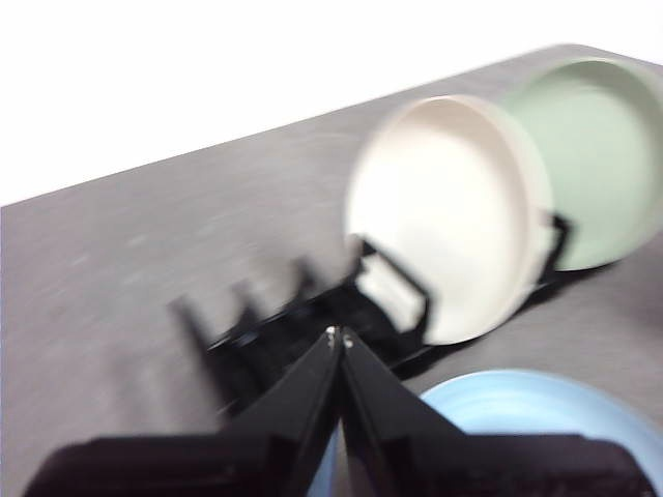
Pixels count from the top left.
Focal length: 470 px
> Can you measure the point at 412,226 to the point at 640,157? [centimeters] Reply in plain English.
Somewhere around 20.1 cm.
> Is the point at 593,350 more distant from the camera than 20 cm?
Yep.
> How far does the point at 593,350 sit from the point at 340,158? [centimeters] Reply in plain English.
It comes to 44.0 cm.
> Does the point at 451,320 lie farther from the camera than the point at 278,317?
Nope.
